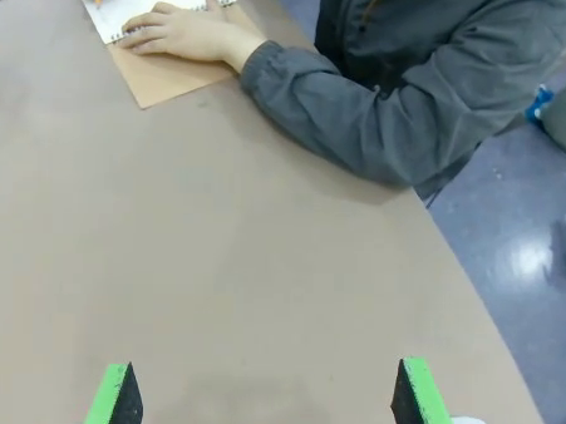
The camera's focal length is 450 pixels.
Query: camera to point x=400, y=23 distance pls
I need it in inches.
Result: 21.2 inches, roughly.
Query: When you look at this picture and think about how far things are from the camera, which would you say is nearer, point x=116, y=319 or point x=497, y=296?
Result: It's point x=116, y=319.
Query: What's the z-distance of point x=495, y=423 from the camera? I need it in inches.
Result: I'd estimate 17.0 inches.
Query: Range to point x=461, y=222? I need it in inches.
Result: It's about 63.3 inches away.
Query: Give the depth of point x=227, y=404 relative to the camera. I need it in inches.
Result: Roughly 16.0 inches from the viewpoint.
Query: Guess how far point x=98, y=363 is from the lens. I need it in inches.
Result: Roughly 15.9 inches.
